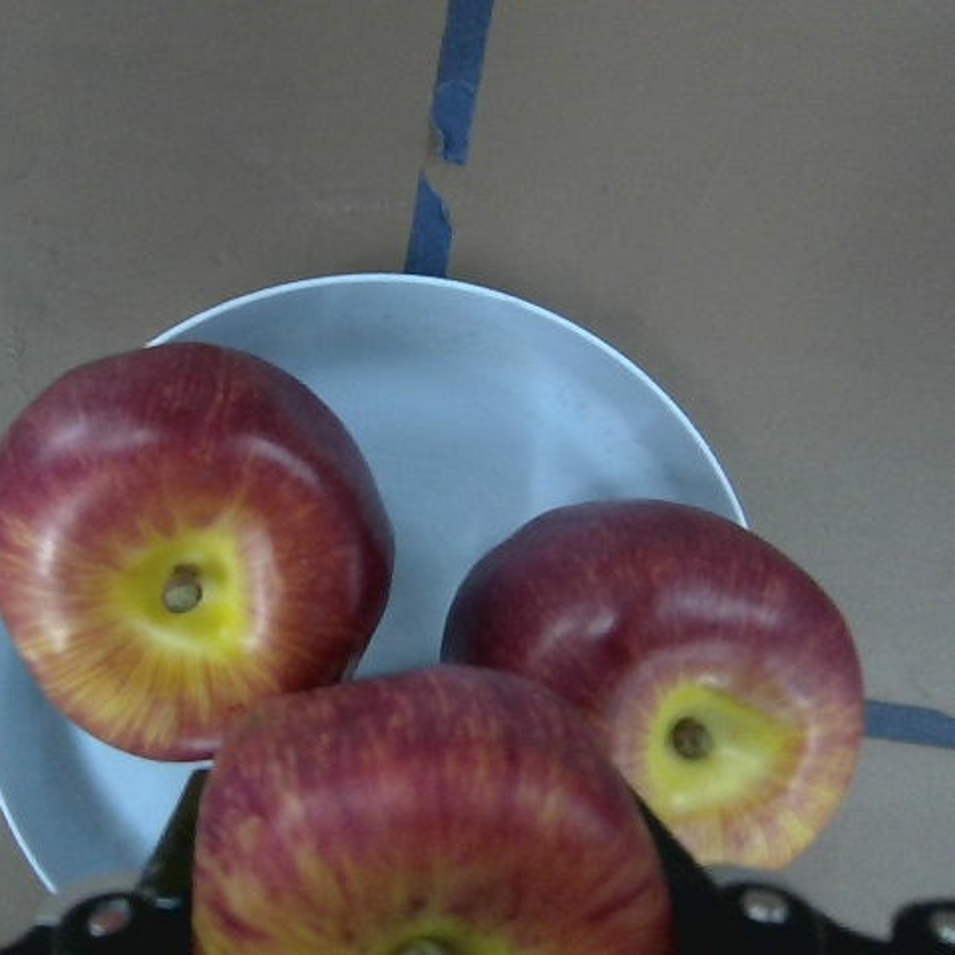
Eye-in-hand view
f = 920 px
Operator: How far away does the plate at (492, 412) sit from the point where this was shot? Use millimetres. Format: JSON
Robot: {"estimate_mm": 215}
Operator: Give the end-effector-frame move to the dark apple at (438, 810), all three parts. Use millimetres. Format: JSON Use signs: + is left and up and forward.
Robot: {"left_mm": 0, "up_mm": 25, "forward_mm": -51}
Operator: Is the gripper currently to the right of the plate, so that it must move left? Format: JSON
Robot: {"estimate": false}
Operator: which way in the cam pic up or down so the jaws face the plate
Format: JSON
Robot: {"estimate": "up"}
